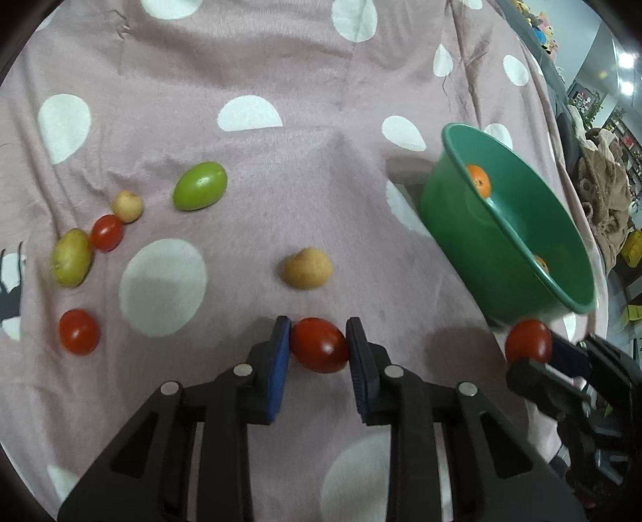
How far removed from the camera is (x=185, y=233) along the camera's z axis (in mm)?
161

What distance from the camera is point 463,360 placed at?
12.1 centimetres

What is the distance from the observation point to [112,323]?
116 millimetres

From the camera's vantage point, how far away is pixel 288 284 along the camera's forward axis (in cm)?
15.4

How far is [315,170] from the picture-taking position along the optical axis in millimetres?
193

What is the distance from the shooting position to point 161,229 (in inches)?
6.26

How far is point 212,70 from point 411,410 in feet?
0.94

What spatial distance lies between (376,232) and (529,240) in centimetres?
22.6

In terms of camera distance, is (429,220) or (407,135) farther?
(407,135)

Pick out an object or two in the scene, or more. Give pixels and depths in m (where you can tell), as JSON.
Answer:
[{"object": "bowl", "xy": [454, 209], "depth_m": 0.136}, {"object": "tan fruit", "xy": [306, 268], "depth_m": 0.140}, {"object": "pink dotted blanket", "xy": [281, 80], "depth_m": 0.210}, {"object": "yellow-green fruit", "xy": [72, 258]}, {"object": "red tomato", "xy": [319, 350], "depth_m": 0.106}, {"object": "green fruit", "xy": [200, 186], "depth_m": 0.156}]

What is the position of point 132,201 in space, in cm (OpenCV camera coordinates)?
(-14.5, -4.8, 14.5)

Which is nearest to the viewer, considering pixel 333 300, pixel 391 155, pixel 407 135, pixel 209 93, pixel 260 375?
pixel 260 375

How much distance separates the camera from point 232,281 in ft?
0.49

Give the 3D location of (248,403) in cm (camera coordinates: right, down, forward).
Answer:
(-2.3, 4.5, 6.8)

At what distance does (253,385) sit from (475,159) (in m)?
0.29

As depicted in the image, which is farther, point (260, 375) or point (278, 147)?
point (278, 147)

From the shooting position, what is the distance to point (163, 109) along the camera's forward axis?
0.16m

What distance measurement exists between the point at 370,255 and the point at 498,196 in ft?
0.71
